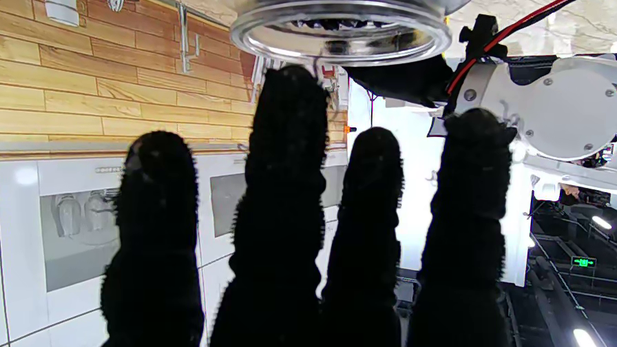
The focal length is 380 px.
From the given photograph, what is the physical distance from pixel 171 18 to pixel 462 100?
534 millimetres

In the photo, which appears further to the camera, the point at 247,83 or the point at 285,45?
the point at 247,83

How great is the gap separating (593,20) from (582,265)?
581.4cm

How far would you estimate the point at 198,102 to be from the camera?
2.389 feet

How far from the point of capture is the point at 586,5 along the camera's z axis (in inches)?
18.66

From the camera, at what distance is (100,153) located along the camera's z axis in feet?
1.807

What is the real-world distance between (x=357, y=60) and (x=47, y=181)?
0.456m

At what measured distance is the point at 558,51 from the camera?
709mm

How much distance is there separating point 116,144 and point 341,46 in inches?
18.72

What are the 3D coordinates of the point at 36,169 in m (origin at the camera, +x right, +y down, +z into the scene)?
(-0.337, -0.005, 0.474)

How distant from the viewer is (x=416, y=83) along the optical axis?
0.394 meters

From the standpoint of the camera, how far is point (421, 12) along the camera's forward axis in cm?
13.5

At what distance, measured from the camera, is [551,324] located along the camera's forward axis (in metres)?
3.455

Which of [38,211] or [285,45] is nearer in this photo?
[285,45]

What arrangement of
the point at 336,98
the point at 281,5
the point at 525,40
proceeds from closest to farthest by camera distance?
the point at 281,5 < the point at 525,40 < the point at 336,98

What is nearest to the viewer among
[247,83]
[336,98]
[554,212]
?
[247,83]

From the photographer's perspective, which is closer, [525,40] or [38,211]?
[38,211]

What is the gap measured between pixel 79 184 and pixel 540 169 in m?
0.558

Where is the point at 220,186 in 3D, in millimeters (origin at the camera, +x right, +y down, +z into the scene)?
(-183, 28, 788)

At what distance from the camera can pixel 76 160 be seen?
20.39 inches

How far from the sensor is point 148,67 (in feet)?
2.064

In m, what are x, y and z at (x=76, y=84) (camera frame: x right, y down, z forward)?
(-0.315, -0.121, 0.521)

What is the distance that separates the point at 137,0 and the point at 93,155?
260mm
